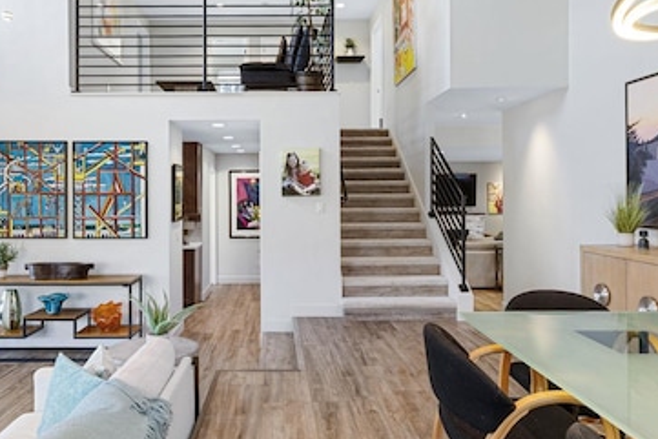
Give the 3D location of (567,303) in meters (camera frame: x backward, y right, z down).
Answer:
(-3.16, 1.30, 0.46)

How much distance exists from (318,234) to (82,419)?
422 centimetres

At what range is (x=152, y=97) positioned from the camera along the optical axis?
539cm

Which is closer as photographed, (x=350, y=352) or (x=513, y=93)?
(x=350, y=352)

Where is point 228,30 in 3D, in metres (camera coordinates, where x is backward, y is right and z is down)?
(-10.14, -1.99, -3.71)

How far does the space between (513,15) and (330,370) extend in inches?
152

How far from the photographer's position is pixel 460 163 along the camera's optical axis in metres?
11.4

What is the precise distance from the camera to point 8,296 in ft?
16.2

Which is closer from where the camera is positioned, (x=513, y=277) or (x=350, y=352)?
(x=350, y=352)

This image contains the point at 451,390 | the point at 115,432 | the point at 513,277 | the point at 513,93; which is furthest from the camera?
the point at 513,277

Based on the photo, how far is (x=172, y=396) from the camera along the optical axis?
2.55 metres

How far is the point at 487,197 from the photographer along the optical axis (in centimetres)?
1170

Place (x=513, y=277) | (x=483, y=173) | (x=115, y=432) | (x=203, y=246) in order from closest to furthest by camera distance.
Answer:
(x=115, y=432)
(x=513, y=277)
(x=203, y=246)
(x=483, y=173)

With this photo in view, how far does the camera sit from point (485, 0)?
17.7 ft

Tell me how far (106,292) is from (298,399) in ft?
8.86

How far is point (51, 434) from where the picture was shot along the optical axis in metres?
1.59

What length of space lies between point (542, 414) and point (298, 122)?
4.09m

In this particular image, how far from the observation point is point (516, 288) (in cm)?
687

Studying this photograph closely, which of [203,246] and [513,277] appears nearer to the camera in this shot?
[513,277]

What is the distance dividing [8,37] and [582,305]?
5.64 m

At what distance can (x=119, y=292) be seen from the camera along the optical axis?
541cm

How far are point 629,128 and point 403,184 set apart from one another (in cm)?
354

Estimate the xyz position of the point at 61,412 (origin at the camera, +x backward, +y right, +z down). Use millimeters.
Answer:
(-2079, -1072, 767)
